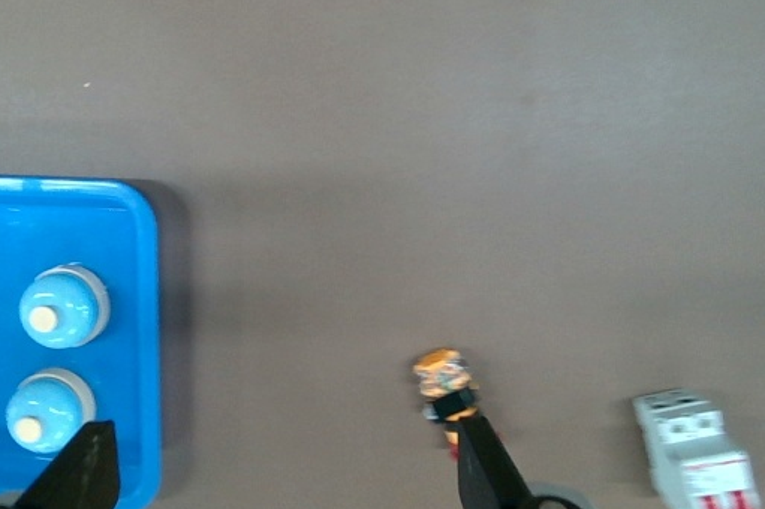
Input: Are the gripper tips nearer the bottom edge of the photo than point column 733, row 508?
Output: no
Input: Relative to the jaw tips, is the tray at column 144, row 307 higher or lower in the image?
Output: higher
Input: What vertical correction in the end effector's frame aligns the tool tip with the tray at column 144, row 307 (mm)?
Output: down 36mm
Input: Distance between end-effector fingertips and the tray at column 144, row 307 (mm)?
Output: 288mm
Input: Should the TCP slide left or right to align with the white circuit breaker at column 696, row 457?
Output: right
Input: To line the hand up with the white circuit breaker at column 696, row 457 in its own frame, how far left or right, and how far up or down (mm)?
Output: right 248mm, down 115mm
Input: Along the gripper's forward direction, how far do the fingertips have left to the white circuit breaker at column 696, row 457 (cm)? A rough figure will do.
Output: 19cm
